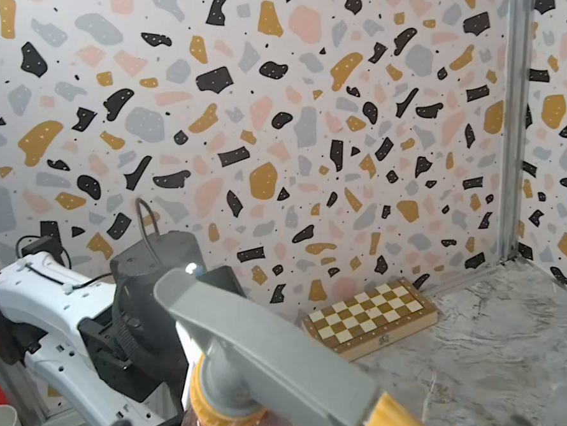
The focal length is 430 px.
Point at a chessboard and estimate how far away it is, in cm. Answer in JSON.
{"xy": [373, 319], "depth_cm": 82.8}
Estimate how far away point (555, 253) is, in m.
0.905
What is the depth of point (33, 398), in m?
0.729
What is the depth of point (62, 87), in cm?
62.6
